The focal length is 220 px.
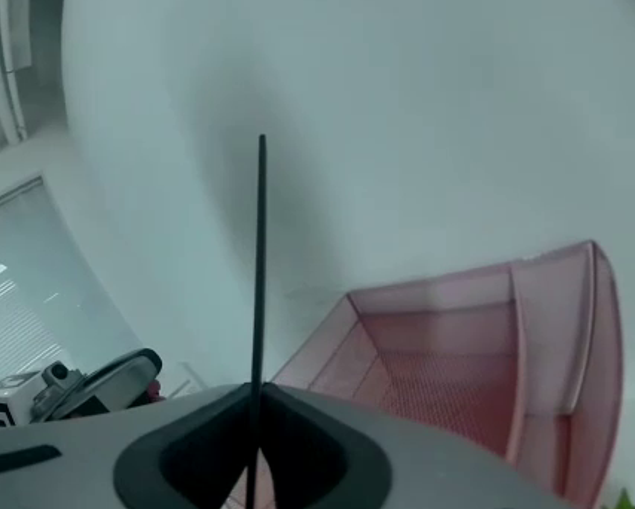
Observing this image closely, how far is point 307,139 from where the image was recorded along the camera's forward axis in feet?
0.870

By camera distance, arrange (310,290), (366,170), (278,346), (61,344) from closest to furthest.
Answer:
(366,170) < (310,290) < (278,346) < (61,344)

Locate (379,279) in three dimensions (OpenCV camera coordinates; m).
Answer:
(0.085, 0.032, 0.310)

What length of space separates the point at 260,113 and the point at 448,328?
1.202ft

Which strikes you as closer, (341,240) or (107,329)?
(341,240)

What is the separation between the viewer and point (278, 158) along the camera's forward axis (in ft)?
0.969

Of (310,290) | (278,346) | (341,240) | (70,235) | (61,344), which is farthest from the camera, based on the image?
(70,235)

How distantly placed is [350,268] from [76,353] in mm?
1385

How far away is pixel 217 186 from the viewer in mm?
372

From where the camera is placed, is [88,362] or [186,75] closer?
[186,75]

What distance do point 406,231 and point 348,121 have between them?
0.446 feet

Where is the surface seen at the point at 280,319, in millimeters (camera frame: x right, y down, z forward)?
(-74, 134, 448)

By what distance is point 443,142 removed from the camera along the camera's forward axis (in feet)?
0.665

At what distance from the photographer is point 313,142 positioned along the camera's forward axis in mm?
264

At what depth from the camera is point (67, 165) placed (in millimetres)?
777

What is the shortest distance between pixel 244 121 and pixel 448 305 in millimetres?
362

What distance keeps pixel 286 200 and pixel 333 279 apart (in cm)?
13.7

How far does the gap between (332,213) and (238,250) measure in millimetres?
209

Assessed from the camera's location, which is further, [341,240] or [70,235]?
[70,235]

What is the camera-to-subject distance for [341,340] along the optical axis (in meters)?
0.310

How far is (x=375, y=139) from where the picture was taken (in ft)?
0.760

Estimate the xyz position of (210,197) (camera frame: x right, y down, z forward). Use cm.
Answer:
(-19.9, -11.4, 39.2)

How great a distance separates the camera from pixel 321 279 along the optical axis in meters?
0.359
